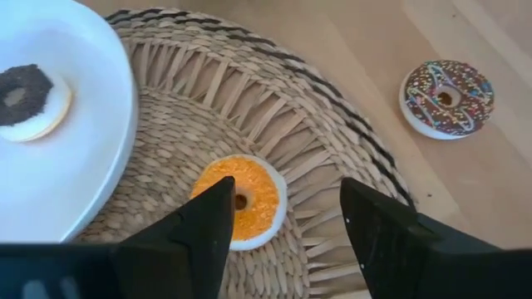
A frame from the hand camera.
Which way and how far, horizontally and vertically, to line the fingers up with the orange donut near (241, 199)? Give it in millimetres. Roughly is fine. The move is 23 mm to the left and 15 mm down.
Approach-axis distance from fingertips to the dark-iced donut near (24, 99), please. Give it in millimetres. Roughly is fine. Looks like 66 mm.
Figure out whether the dark-iced donut near (24, 99) lies left or right of the hand. Should be left.
Figure out the distance from the fingertips to the white plate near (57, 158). Give it in millimetres. Roughly is fine. roughly 157 mm
Tell me how much farther the gripper must advance to line up with the sprinkled chocolate donut near (450, 98). Give it in millimetres. Roughly is fine. 58 mm along the approach axis.
Depth of the orange donut near (241, 199) from the viewer? Give it in millimetres. Roughly is fine. Close to 135 mm.
Camera frame question: should the TCP go up or down to point at the sprinkled chocolate donut near (450, 98)? Move the hand up.
